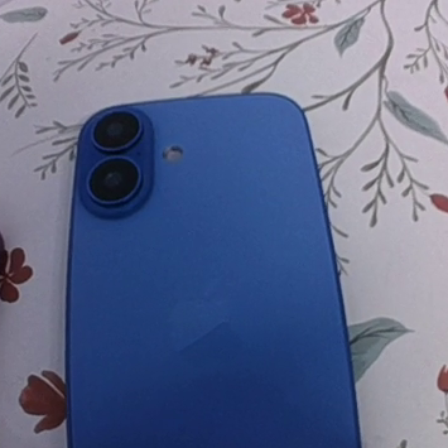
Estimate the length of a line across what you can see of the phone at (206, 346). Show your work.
Real span ~ 7.1 cm
Opposite edges: (67, 353), (348, 339)
Span in the image = sqrt((348 - 67)**2 + (353 - 339)**2) = 281 px
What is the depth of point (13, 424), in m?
0.105
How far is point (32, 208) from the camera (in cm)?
12.5
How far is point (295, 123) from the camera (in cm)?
12.3
